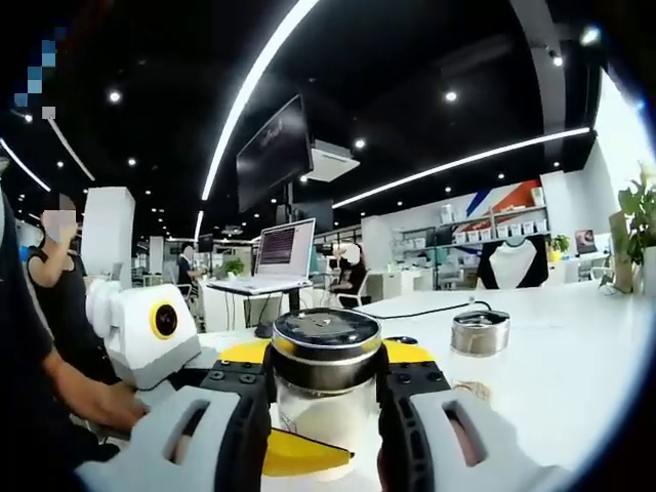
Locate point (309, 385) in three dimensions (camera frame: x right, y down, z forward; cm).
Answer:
(-0.7, 6.1, 8.0)

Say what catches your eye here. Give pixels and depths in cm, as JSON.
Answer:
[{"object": "laptop", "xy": [283, 255], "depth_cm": 87.1}, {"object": "lid", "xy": [326, 343], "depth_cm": 8.3}]

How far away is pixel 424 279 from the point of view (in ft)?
12.162

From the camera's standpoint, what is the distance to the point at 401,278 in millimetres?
3291

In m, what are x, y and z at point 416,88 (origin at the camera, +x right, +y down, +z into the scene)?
(1.141, -1.980, 2.017)

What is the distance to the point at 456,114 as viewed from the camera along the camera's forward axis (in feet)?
7.595

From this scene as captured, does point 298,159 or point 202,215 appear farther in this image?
point 202,215

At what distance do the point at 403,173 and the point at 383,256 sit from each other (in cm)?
242.5

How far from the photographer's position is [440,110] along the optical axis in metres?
2.324

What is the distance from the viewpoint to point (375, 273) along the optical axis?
3.840 metres

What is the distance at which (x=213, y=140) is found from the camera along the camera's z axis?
281.5 centimetres

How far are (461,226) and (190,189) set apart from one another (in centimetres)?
647.9

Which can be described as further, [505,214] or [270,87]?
[505,214]

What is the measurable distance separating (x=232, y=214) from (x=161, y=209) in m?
2.259

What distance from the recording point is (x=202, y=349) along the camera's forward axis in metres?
0.148

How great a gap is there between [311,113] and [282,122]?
230.6cm

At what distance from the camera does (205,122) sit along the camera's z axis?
2364 mm

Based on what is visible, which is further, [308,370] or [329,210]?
[329,210]
